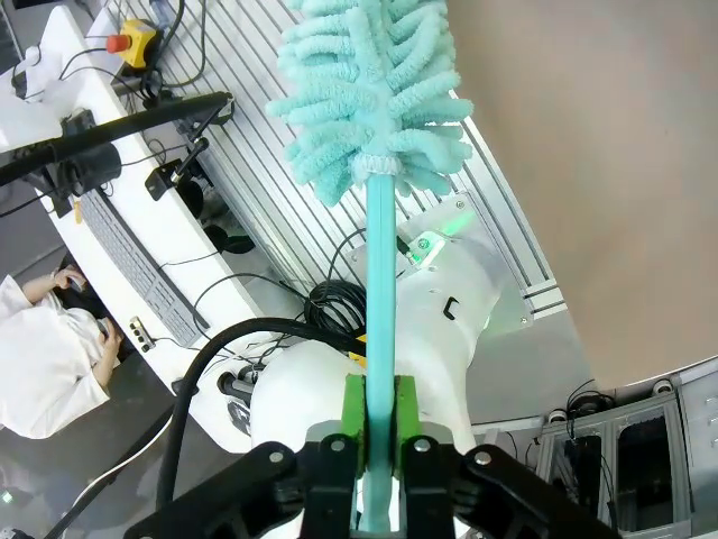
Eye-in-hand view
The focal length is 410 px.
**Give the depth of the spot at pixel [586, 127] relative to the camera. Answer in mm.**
317 mm

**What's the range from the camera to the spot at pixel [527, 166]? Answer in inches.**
14.5 in

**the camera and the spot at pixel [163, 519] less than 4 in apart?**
yes

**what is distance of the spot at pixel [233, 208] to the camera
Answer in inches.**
28.4 in

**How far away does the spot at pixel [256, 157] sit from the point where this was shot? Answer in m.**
0.632 m

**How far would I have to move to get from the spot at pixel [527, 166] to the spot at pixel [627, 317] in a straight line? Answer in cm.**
20.7 cm

